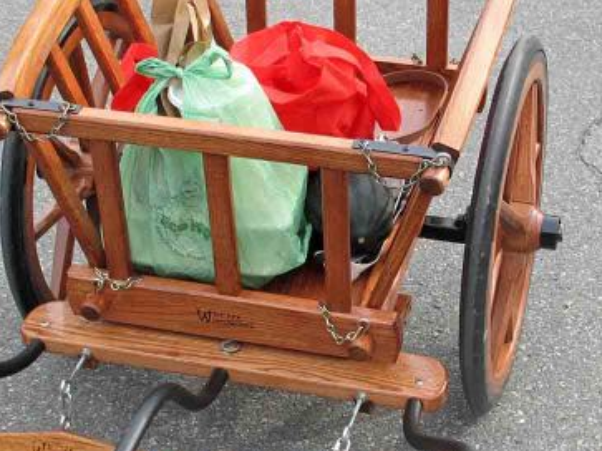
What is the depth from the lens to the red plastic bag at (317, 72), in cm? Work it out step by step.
Edges: (231, 49), (400, 126)
True size across the view ≈ 35.1 cm
Apparent size = √((400 − 231)² + (126 − 49)²) = 186 px
Focal length ≈ 1130 px
Depth = focal length × true size / apparent size = 1130 × 35.1 / 186 = 213.2 cm
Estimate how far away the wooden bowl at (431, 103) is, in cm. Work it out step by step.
Edges: (415, 68), (415, 141)
True size across the view ≈ 17.1 cm
Apparent size = 141 − 68 = 73 px
Depth = focal length × true size / apparent size = 1130 × 17.1 / 73 = 264.7 cm
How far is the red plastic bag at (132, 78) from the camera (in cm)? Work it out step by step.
Edges: (143, 42), (126, 111)
True size across the view ≈ 13.5 cm
Apparent size = √((143 − 126)² + (111 − 42)²) = 71 px
Depth = focal length × true size / apparent size = 1130 × 13.5 / 71 = 214.9 cm
